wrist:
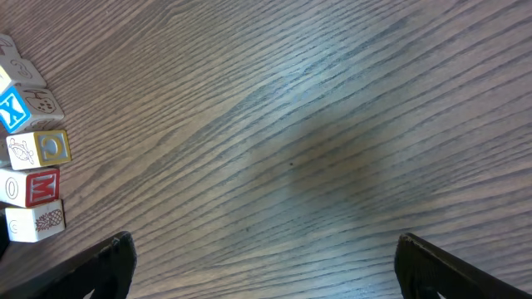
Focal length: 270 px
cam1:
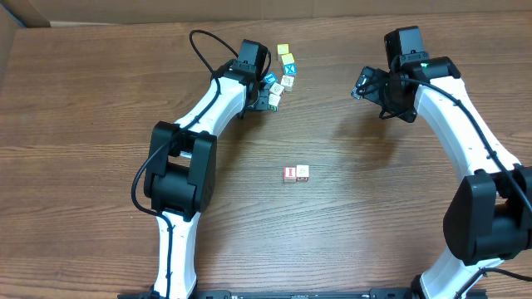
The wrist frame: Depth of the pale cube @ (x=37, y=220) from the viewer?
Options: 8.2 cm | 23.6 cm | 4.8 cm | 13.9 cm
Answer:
23.6 cm
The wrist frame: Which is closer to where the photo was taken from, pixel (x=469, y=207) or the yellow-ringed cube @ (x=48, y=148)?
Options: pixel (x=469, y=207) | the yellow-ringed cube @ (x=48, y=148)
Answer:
pixel (x=469, y=207)
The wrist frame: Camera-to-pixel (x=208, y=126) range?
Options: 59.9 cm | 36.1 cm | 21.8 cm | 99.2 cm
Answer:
21.8 cm
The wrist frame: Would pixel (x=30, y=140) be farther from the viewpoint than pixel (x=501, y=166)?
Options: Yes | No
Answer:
Yes
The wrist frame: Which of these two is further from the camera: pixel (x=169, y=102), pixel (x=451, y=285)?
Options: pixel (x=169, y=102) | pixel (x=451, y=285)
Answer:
pixel (x=169, y=102)
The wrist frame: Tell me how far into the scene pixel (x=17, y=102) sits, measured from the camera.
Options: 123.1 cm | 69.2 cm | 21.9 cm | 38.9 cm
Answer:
21.9 cm
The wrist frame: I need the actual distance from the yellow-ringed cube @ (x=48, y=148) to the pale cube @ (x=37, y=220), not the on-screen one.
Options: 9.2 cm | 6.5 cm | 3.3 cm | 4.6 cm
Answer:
6.5 cm
